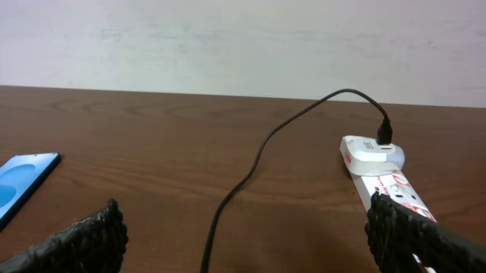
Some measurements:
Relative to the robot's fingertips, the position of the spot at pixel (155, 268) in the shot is lower.
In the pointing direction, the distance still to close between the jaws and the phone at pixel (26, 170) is 235 millimetres.
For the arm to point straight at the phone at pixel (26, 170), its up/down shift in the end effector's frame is 128 millimetres down.
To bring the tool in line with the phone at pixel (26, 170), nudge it left.
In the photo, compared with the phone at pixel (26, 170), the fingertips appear lower.
